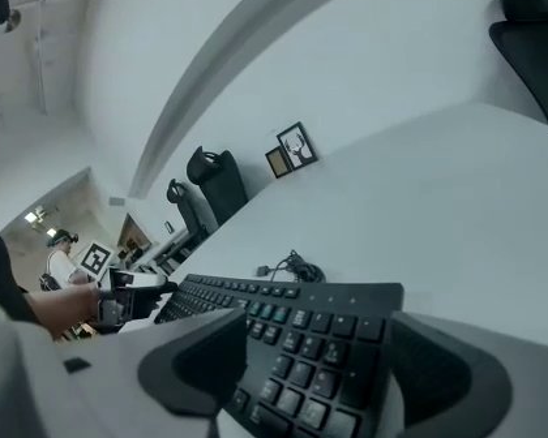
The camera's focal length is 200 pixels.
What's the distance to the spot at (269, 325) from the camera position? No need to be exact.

16 centimeters or so.

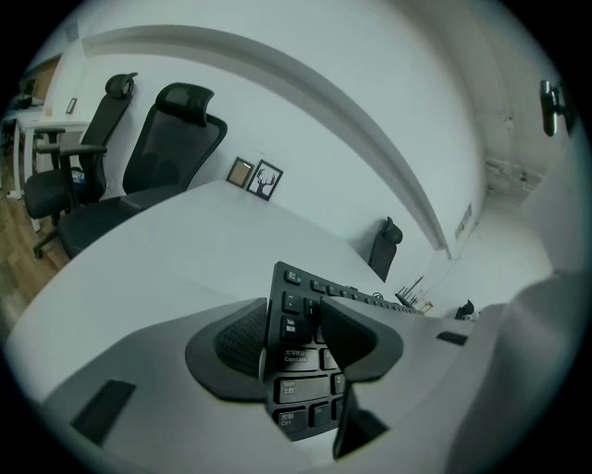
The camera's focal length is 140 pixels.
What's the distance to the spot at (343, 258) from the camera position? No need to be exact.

64 centimeters or so.

